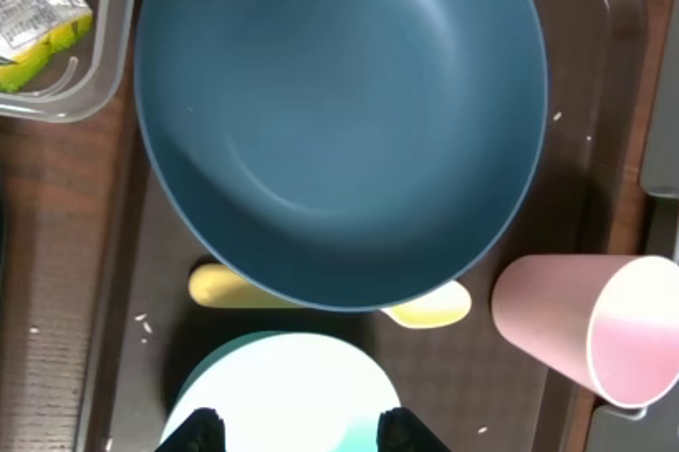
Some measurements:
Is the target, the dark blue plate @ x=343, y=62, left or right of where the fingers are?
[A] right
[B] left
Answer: A
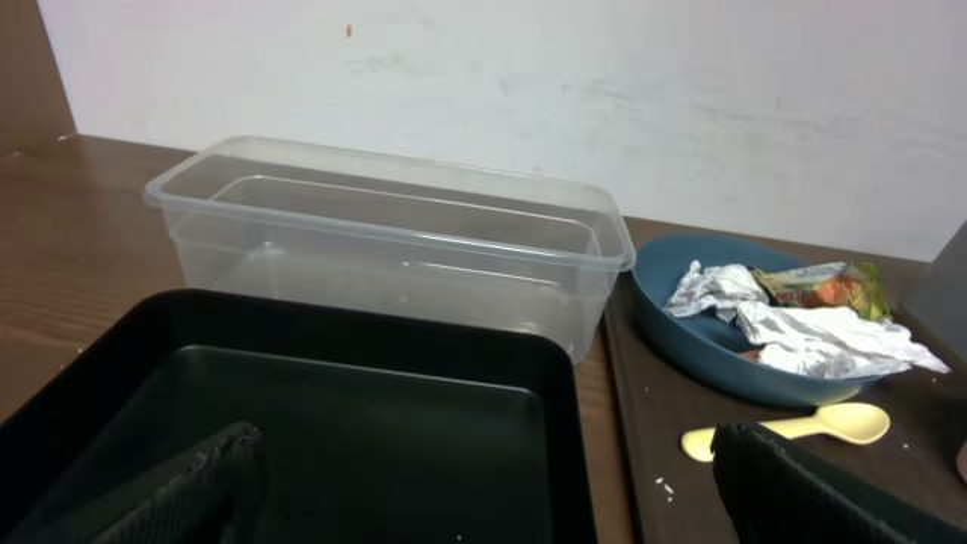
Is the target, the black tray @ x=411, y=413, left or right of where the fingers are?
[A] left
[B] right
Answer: A
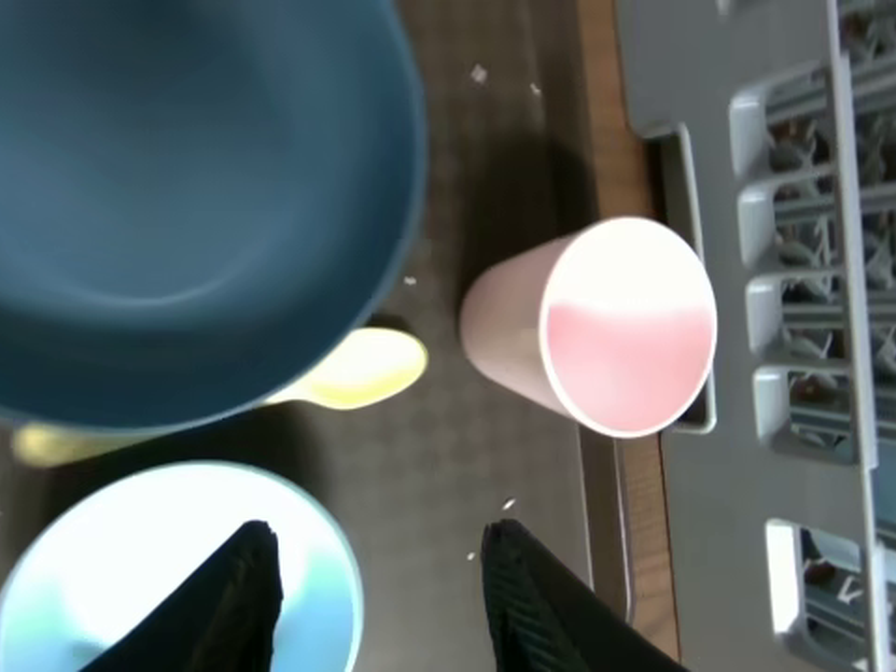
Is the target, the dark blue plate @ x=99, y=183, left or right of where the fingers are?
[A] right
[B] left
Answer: B
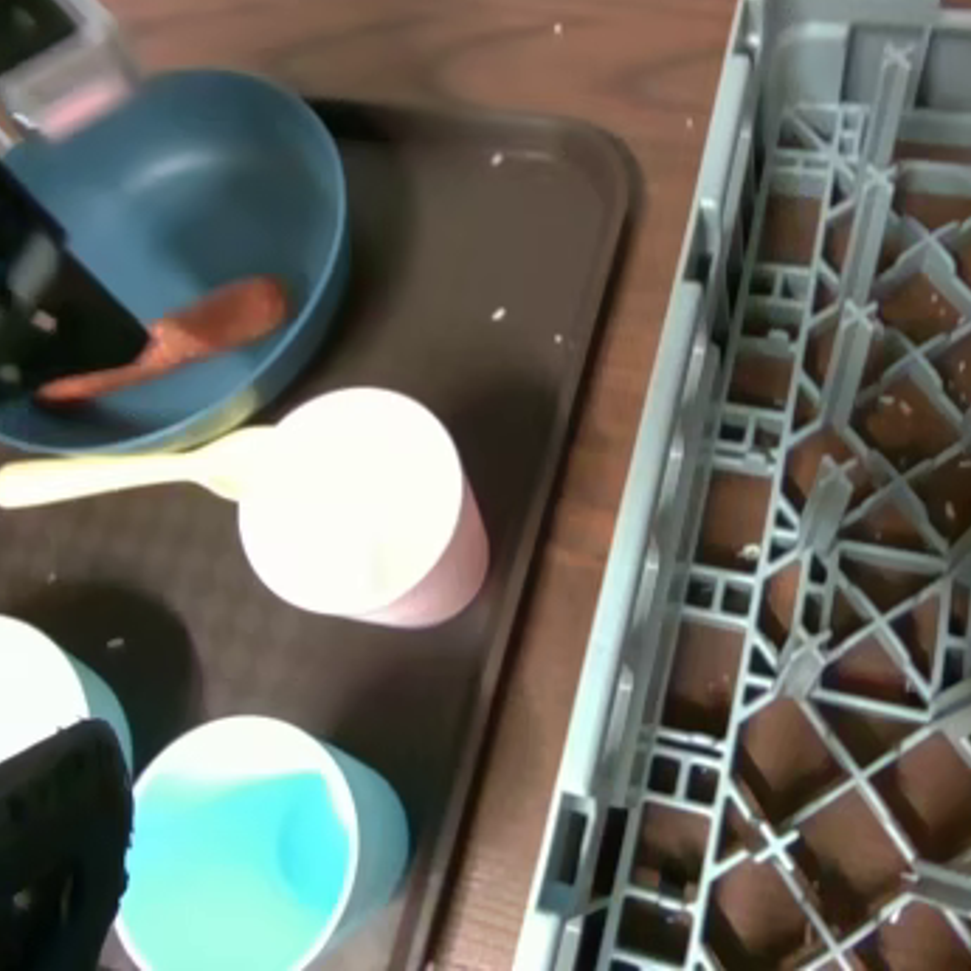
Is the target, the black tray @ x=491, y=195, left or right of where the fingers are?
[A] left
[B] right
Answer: A
